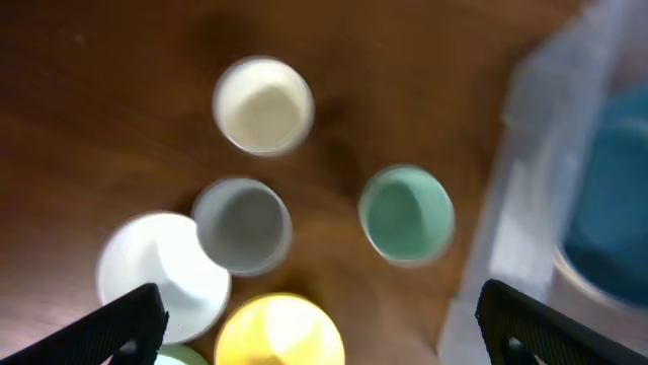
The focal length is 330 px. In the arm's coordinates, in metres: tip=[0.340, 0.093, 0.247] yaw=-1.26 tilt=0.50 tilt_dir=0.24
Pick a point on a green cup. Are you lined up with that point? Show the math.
Green cup: at (406, 209)
Spot straight below the gripper: (314, 224)
Offset right in the image ~ 0.097 m
Offset up in the image ~ 0.017 m
Image right, in the arm's axes = (cos(yaw), sin(yaw)) = (cos(-1.26), sin(-1.26)) = (0.306, -0.952)
Image up, in the arm's axes = (-sin(yaw), cos(yaw)) = (0.952, 0.306)
Move = offset right * image right + offset up * image up = 0.097 * (0.306, -0.952) + 0.017 * (0.952, 0.306) = (0.046, -0.087) m
Goal = tip + move = (0.340, 0.093) + (0.046, -0.087) = (0.386, 0.006) m
Length of the move = sqrt(0.046**2 + (-0.087)**2) = 0.098 m
Lined up (within 0.02 m)? 0.098 >= 0.02, so no
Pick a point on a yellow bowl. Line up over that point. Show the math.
Yellow bowl: at (277, 333)
Spot straight below the gripper: (314, 224)
Offset right in the image ~ -0.038 m
Offset up in the image ~ -0.116 m
Image right, in the arm's axes = (cos(yaw), sin(yaw)) = (cos(-1.26), sin(-1.26)) = (0.306, -0.952)
Image up, in the arm's axes = (-sin(yaw), cos(yaw)) = (0.952, 0.306)
Move = offset right * image right + offset up * image up = -0.038 * (0.306, -0.952) + (-0.116) * (0.952, 0.306) = (-0.122, 0.001) m
Goal = tip + move = (0.340, 0.093) + (-0.122, 0.001) = (0.218, 0.094) m
Length of the move = sqrt((-0.122)**2 + 0.001**2) = 0.122 m
Already lined up (within 0.02 m)? 0.122 >= 0.02, so no
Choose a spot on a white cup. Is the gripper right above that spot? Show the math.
White cup: at (152, 253)
Spot straight below the gripper: (314, 224)
Offset right in the image ~ -0.170 m
Offset up in the image ~ -0.032 m
Image right, in the arm's axes = (cos(yaw), sin(yaw)) = (cos(-1.26), sin(-1.26)) = (0.306, -0.952)
Image up, in the arm's axes = (-sin(yaw), cos(yaw)) = (0.952, 0.306)
Move = offset right * image right + offset up * image up = -0.170 * (0.306, -0.952) + (-0.032) * (0.952, 0.306) = (-0.082, 0.152) m
Goal = tip + move = (0.340, 0.093) + (-0.082, 0.152) = (0.258, 0.245) m
Length of the move = sqrt((-0.082)**2 + 0.152**2) = 0.173 m
Lined up (within 0.02 m)? 0.173 >= 0.02, so no
